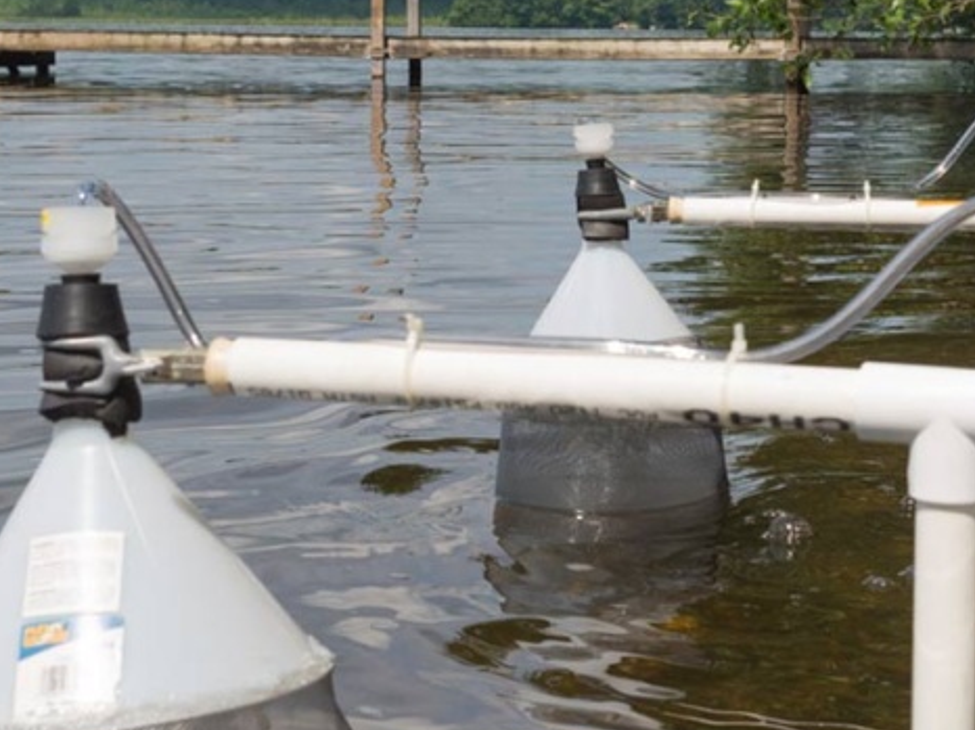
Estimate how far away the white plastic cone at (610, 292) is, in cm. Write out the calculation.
Edge pixels: (533, 325), (690, 331)
True span ≈ 36.1 cm
Span in the image = √((690 - 533)² + (331 - 325)²) = 157 px
Focal length ≈ 2020 px
Distance = focal length × true span / span in the image = 2020 × 36.1 / 157 = 464.5 cm
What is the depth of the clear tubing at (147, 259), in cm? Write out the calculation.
Edge pixels: (81, 185), (206, 345)
True span ≈ 28.0 cm
Span in the image = √((206 - 81)² + (345 - 185)²) = 203 px
Distance = focal length × true span / span in the image = 2020 × 28.0 / 203 = 278.6 cm
